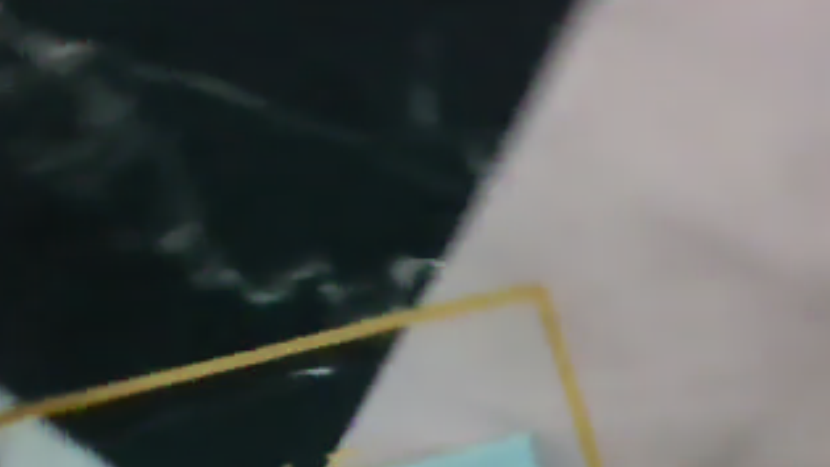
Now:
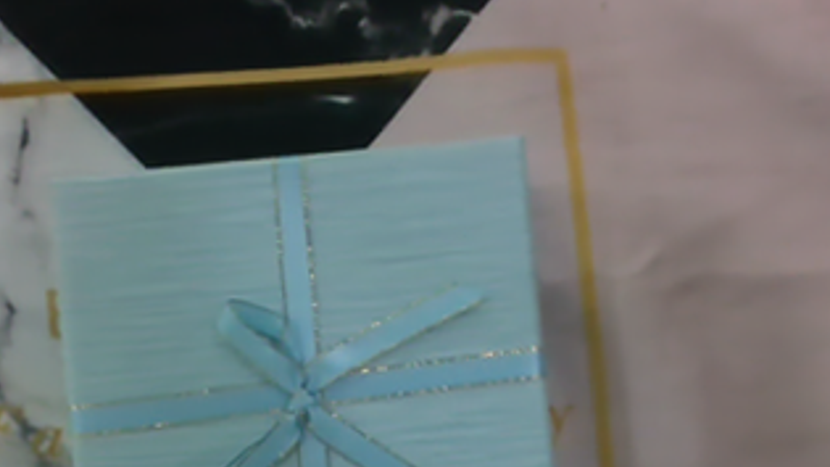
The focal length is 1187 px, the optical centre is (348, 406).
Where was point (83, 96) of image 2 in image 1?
[48, 416]
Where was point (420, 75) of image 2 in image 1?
[396, 332]
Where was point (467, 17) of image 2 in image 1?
[434, 265]
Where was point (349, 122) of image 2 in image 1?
[329, 394]
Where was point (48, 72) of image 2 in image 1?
[8, 395]
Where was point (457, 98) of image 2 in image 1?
[440, 354]
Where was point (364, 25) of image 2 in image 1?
[329, 289]
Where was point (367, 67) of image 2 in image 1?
[340, 333]
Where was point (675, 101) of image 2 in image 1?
[670, 319]
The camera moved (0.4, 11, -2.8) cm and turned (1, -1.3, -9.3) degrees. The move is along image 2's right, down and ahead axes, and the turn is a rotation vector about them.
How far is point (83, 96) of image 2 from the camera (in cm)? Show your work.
In image 1: (48, 416)
Lens distortion: small
Corrected for the turn = (48, 416) rotated by (-1, 1.3, 9.3) degrees = (77, 390)
Disparity in y = 390 - 96 = 294 px
Pixels from centre = 390 - 406 = -16 px
Depth = (focal length * move down - pixels from centre * move ahead) / disparity = (1187 * 11 - (-16) * (-2.8)) / 294 = (13057 - 44.8) / 294 = 13012.2 / 294 = 44.3 cm
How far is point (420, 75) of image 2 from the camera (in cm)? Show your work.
In image 1: (396, 332)
Lens distortion: small
Corrected for the turn = (396, 332) rotated by (-1, 1.3, 9.3) degrees = (432, 364)
Disparity in y = 364 - 75 = 289 px
Pixels from centre = 364 - 406 = -42 px
Depth = (focal length * move down - pixels from centre * move ahead) / disparity = (1187 * 11 - (-42) * (-2.8)) / 289 = (13057 - 117.6) / 289 = 12939.4 / 289 = 44.8 cm
